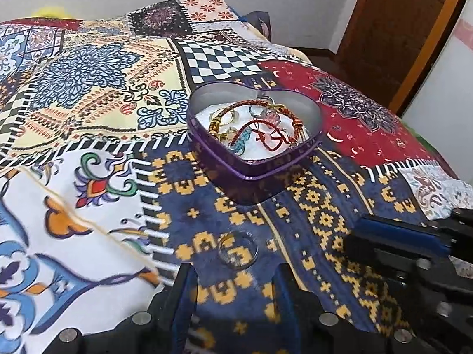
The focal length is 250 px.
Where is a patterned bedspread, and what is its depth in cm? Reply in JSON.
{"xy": [71, 197], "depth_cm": 13.0}
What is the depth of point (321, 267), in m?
0.137
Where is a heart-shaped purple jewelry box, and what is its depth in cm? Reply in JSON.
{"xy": [248, 182], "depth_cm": 14.2}
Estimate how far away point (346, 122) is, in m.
0.221
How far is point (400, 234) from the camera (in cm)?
11.2
